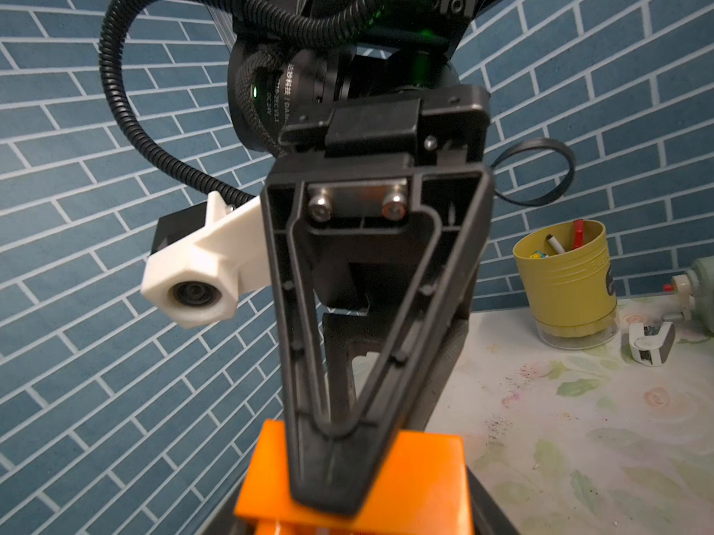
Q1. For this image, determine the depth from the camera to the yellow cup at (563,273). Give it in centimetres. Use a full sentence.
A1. The z-distance from the camera to the yellow cup at (563,273) is 42 centimetres.

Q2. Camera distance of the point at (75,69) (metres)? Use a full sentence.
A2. Seen from the camera, the point at (75,69) lies at a depth of 0.52 metres.

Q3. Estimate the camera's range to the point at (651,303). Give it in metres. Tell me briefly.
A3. The point at (651,303) is at a depth of 0.47 metres.

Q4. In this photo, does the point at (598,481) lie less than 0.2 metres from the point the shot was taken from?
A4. no

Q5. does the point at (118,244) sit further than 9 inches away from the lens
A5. yes

